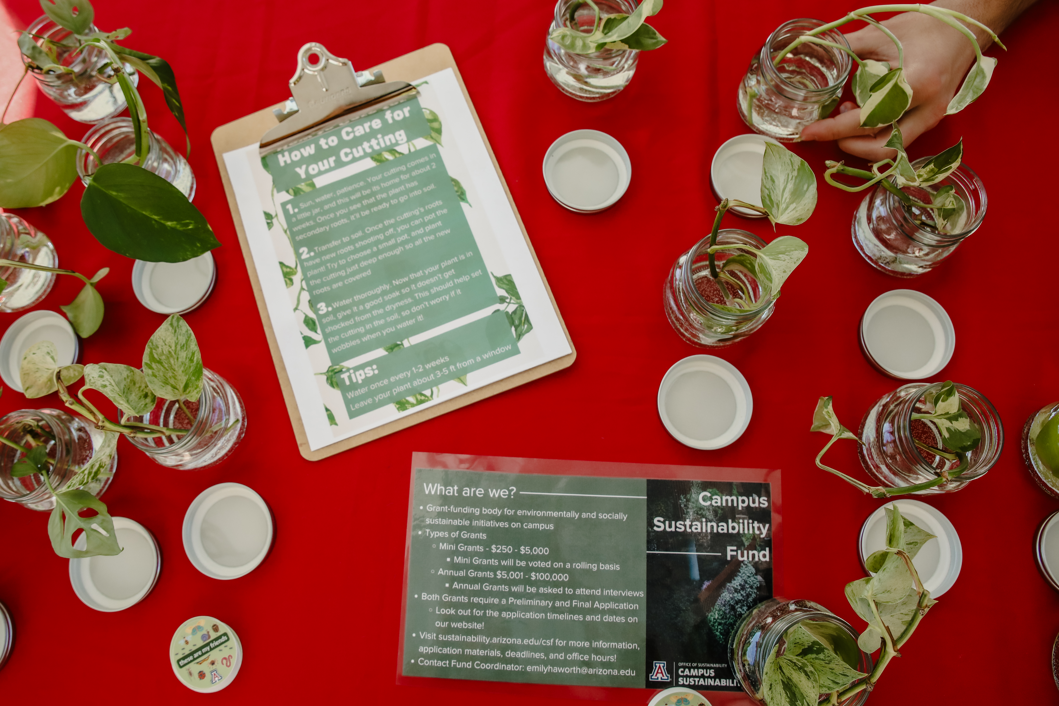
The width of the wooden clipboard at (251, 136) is 24 centimeters.
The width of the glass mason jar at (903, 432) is 10 centimeters.
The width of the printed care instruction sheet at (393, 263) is 22 centimeters.
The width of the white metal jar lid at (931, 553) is 8 centimeters.
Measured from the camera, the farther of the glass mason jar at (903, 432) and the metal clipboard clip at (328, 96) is the metal clipboard clip.
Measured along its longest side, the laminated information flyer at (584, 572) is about 28 centimeters.
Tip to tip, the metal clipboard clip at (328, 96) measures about 13 centimeters.
